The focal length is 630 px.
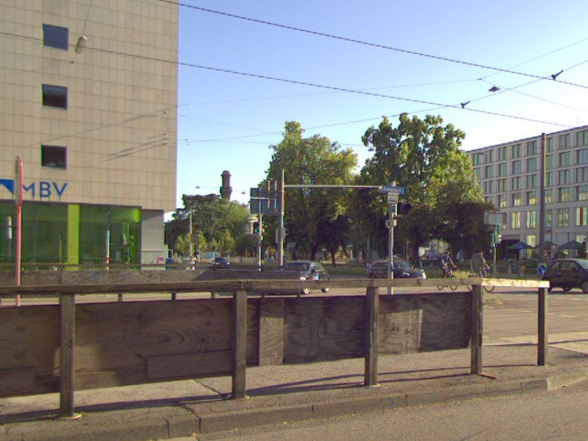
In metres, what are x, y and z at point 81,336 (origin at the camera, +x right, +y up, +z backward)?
(-1.71, -0.92, -5.32)

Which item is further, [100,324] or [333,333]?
[333,333]

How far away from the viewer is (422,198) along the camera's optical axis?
60623 millimetres

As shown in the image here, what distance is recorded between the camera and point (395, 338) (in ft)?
21.6

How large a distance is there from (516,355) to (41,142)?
38130 millimetres

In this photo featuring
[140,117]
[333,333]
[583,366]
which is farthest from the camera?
[140,117]

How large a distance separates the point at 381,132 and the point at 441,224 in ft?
41.1

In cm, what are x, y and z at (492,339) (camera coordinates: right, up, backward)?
(320, -184, -974)

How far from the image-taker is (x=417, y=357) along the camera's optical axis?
778 centimetres

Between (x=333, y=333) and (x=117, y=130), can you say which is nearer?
(x=333, y=333)

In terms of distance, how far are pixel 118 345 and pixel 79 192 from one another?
34.7 metres

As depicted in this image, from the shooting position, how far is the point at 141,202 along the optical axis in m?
39.6

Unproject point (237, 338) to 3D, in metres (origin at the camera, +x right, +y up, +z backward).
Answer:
(-0.50, -1.04, -5.78)

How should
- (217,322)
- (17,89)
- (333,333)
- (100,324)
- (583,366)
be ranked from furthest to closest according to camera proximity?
1. (17,89)
2. (583,366)
3. (333,333)
4. (217,322)
5. (100,324)

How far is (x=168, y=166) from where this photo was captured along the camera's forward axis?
40.4 metres

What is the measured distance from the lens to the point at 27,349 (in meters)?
5.18

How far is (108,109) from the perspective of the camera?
39.1 meters

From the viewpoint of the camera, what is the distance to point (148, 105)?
4003 cm

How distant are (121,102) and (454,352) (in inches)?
1365

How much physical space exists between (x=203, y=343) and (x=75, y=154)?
3489cm

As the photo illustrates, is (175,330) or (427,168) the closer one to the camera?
(175,330)

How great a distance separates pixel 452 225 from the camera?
195 ft

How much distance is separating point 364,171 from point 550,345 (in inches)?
2371
